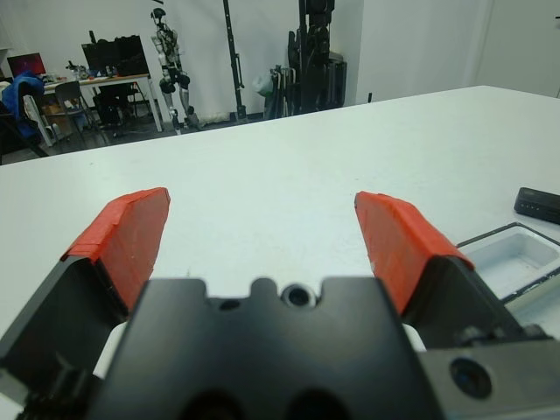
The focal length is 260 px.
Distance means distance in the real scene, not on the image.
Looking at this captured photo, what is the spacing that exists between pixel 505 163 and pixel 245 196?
358 mm

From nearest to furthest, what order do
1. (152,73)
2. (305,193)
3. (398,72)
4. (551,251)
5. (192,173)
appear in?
(551,251) → (305,193) → (192,173) → (398,72) → (152,73)

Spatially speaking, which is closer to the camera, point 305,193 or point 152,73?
point 305,193

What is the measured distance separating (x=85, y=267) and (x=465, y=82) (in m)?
2.850

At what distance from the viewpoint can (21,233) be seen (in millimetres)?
280

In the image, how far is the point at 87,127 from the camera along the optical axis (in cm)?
292.7

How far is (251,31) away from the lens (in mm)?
2510

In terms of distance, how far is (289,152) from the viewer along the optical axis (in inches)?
17.01

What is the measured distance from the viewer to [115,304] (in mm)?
82

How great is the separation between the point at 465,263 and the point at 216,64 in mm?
3023

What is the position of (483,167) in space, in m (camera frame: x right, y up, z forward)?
(0.294, 0.070, 0.347)

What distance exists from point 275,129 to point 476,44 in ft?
7.882

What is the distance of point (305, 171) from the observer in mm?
368

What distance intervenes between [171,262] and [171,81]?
2201 millimetres

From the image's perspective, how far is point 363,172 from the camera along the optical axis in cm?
35.1

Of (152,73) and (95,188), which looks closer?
(95,188)

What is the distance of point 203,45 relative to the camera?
2516mm

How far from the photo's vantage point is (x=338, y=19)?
220.7 cm

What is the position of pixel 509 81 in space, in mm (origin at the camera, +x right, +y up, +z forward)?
(1739, 975, 1794)

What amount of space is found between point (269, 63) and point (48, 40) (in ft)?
7.449

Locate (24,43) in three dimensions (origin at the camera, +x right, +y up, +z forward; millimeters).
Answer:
(-2431, 1803, 2572)

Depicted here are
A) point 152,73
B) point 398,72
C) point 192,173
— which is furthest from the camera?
point 152,73

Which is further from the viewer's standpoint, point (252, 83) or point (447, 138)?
point (252, 83)
